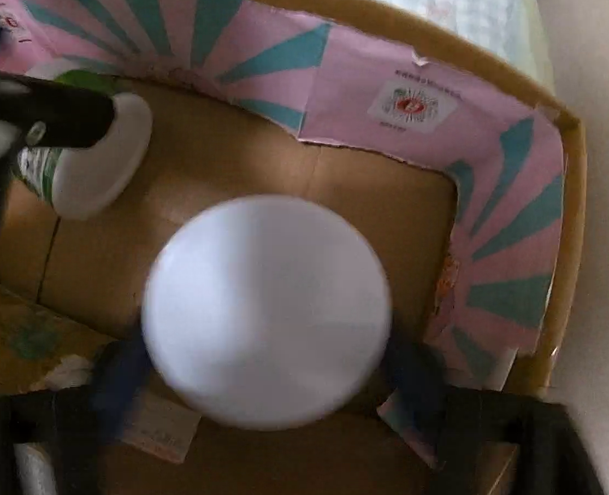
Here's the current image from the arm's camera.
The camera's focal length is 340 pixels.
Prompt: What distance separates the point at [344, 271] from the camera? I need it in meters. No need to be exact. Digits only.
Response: 0.08

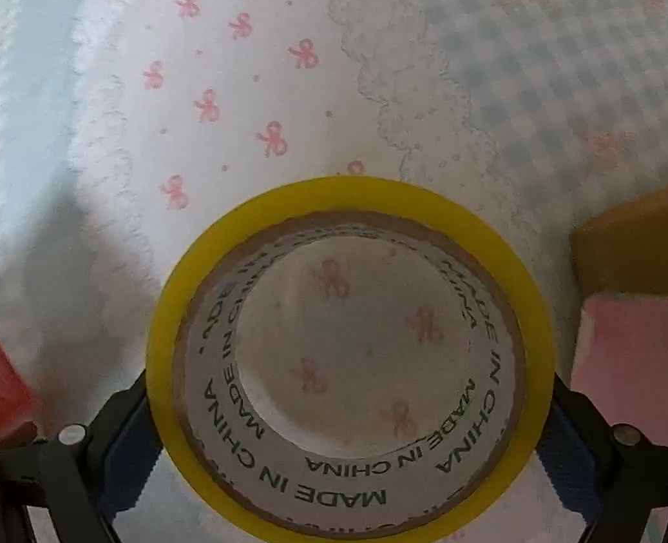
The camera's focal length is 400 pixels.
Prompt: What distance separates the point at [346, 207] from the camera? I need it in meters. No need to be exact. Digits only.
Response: 0.08

